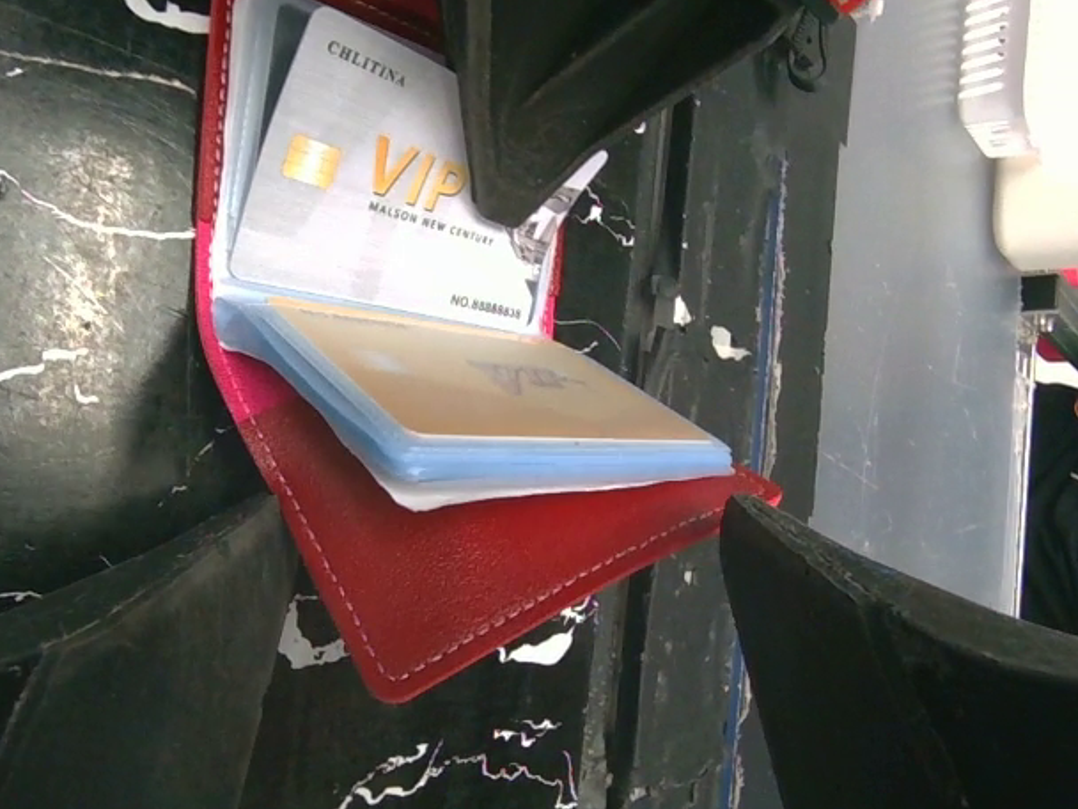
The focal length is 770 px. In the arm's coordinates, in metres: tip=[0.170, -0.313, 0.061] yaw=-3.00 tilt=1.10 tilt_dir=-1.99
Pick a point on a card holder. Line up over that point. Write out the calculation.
Card holder: at (440, 582)
Spot straight below the gripper: (505, 508)
Offset right in the image: about -0.026 m
Offset up in the image: about -0.008 m
Image right, in the arm's axes = (cos(yaw), sin(yaw)) = (cos(-3.00), sin(-3.00)) = (-0.990, -0.141)
Image up, in the arm's axes = (-sin(yaw), cos(yaw)) = (0.141, -0.990)
Move = offset right * image right + offset up * image up = -0.026 * (-0.990, -0.141) + (-0.008) * (0.141, -0.990) = (0.025, 0.012) m
New position = tip + move = (0.170, -0.313) + (0.025, 0.012) = (0.195, -0.301) m
Distance to move = sqrt(0.025^2 + 0.012^2) = 0.028 m
Already lined up (within 0.02 m)? 0.028 >= 0.02, so no
